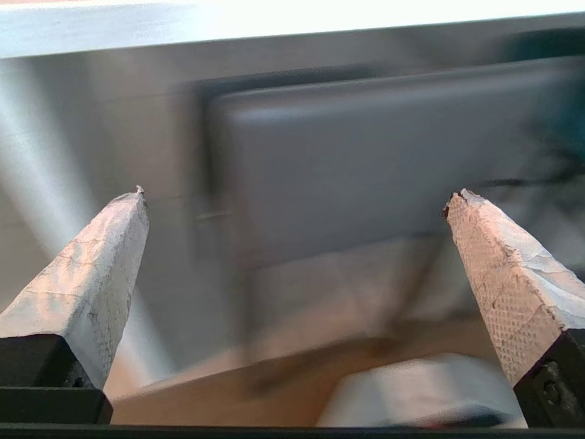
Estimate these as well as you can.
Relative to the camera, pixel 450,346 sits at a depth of 1041 millimetres.
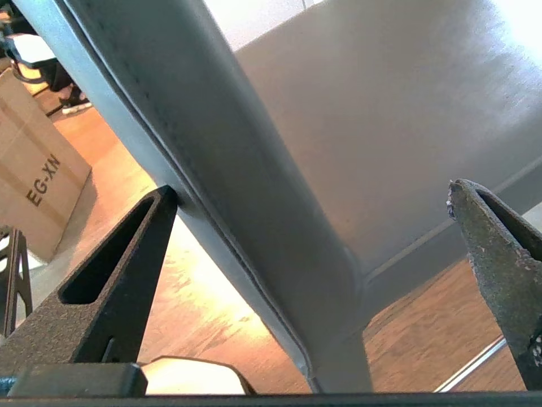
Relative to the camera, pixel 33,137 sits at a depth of 1317 millimetres.
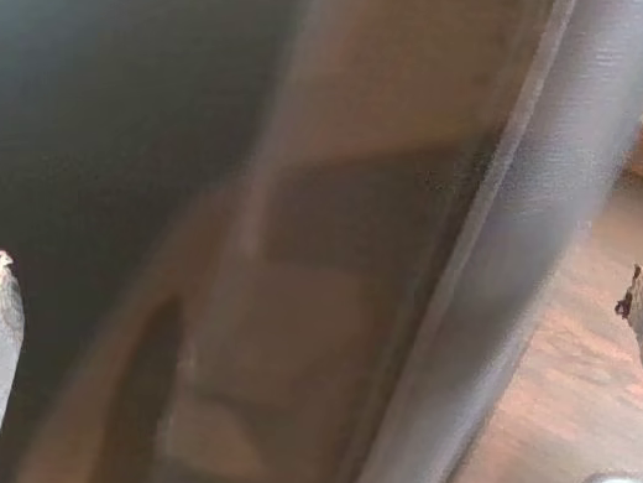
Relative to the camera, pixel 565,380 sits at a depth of 1174 millimetres.
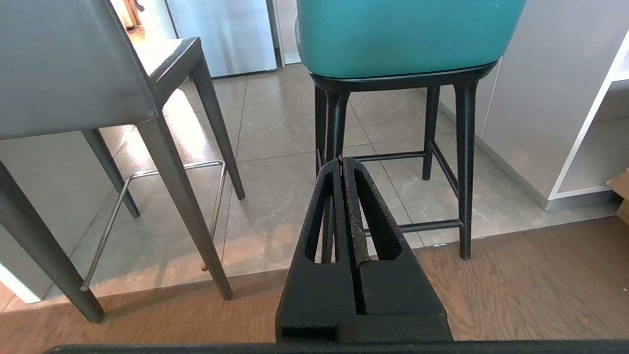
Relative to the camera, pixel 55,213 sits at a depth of 948 millimetres.
